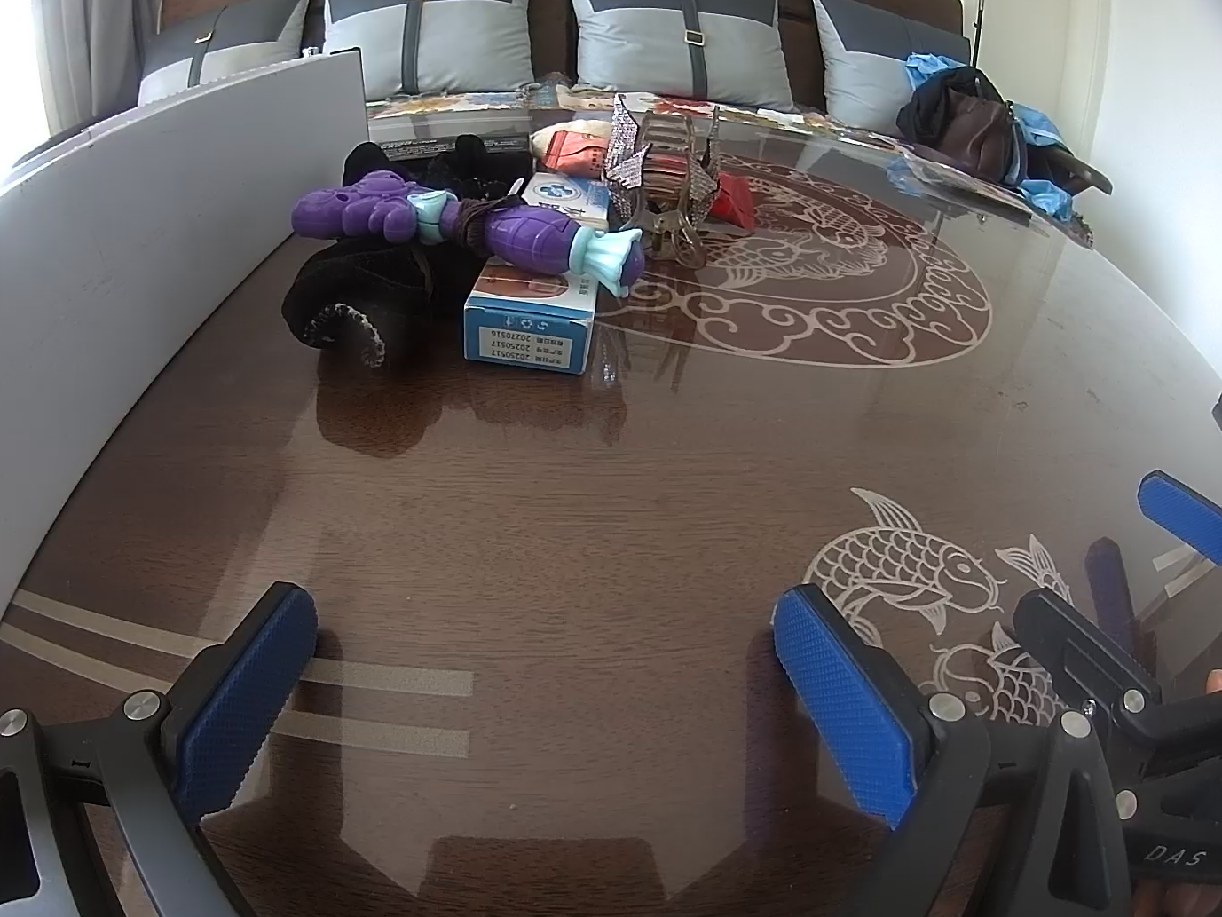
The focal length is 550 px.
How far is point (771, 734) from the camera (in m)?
0.10
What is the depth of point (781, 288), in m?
0.23
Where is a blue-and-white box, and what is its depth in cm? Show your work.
Location: (518, 319)
Edge pixels: (464, 306), (592, 324)
Apparent span = sqrt((592 - 464)^2 + (324 - 306)^2) = 129 px
True span ≈ 4.1 cm
Distance from the camera = focal length * true span / apparent span = 550 * 4.1 / 129 = 17.5 cm
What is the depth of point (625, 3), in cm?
102.4
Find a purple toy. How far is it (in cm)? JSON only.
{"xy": [538, 239], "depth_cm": 16.8}
